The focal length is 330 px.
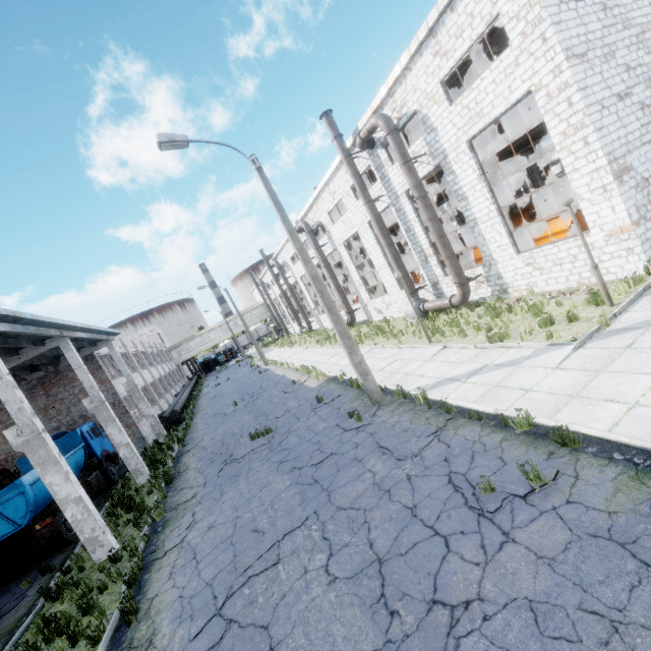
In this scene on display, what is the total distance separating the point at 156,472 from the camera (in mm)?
15586

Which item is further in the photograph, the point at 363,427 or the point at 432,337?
the point at 432,337

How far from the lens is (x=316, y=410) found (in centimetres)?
1338

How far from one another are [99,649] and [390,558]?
5976mm

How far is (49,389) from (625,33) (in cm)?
3245

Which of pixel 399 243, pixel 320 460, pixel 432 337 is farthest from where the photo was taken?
pixel 399 243

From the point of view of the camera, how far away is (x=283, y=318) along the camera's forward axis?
56438 millimetres

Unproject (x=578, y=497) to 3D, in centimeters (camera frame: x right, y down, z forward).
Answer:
(356, 243, 458)

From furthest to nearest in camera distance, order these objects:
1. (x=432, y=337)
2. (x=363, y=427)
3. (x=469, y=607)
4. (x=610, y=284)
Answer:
(x=432, y=337) > (x=610, y=284) > (x=363, y=427) > (x=469, y=607)

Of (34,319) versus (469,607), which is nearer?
(469,607)

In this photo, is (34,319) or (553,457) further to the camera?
(34,319)

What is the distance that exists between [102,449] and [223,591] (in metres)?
16.4

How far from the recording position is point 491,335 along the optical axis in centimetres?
1091

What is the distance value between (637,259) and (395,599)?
479 inches

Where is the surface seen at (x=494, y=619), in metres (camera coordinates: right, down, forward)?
(1.93, 3.36, 3.72)

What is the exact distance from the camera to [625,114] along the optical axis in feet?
33.7

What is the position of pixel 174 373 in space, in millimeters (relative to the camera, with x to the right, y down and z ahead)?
(-23957, 7663, 51625)

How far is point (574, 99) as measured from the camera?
9.76m

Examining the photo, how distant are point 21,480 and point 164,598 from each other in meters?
8.85

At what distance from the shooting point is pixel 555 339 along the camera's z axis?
9203 millimetres

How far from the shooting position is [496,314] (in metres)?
13.1

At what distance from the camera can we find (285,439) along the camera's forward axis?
39.4 ft

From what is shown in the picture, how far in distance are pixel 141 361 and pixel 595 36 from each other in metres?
39.1
